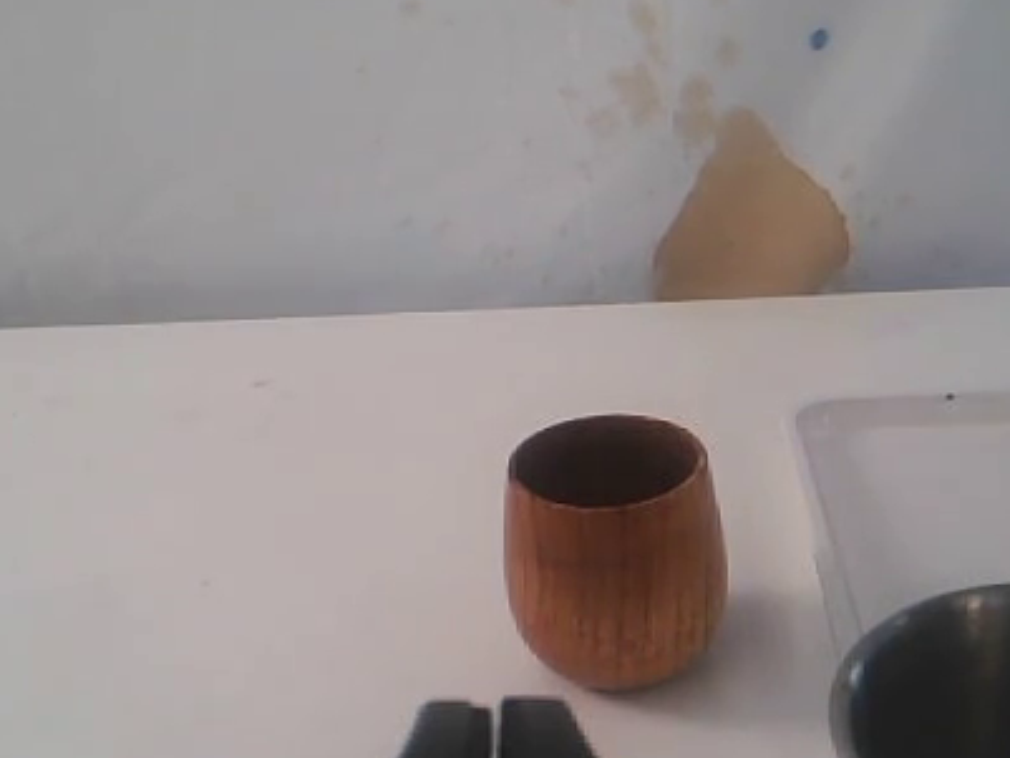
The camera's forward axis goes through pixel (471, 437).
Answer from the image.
Compute the position of the wooden cup relative to the camera in cm. Axis convention: x right, y forward, z up.
(4.3, 37.9, -2.7)

